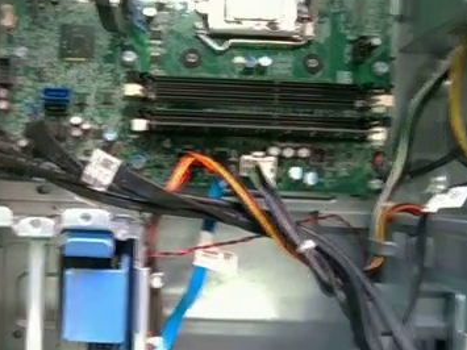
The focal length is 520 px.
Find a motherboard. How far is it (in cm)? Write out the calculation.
Location: (215, 23)
Endpoints: (1, 25), (390, 44)
Size in the image = √((390 − 1)² + (44 − 25)²) = 389 px
Actual size ≈ 24.1 cm
Distance from the camera = focal length × actual size / size in the image = 520 × 24.1 / 389 = 32.2 cm
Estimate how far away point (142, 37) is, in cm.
32.1
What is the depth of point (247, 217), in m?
0.28
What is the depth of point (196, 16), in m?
0.32
